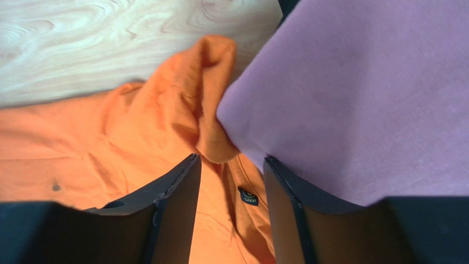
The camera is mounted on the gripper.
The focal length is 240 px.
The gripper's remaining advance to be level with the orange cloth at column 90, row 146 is 6.8 centimetres.
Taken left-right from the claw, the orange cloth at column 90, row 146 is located 15.4 centimetres left.
